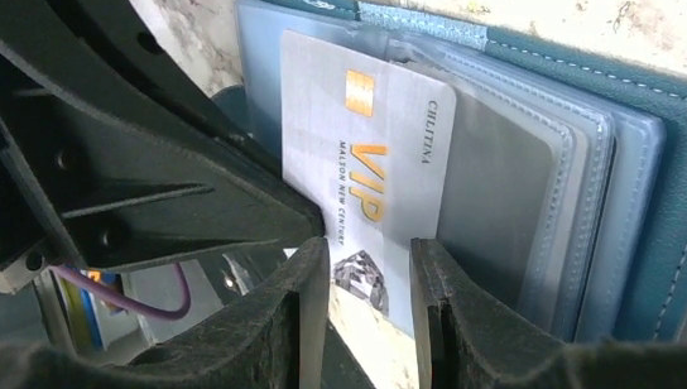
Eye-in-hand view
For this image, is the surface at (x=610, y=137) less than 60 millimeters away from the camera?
Nope.
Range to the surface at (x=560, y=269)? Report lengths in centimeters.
10.7 centimeters.
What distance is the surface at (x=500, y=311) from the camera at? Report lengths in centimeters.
9.1 centimeters.
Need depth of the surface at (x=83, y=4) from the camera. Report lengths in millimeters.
169 millimeters.
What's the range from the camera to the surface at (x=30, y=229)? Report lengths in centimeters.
18.6 centimeters.
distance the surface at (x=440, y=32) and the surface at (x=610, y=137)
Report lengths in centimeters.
5.5 centimeters.
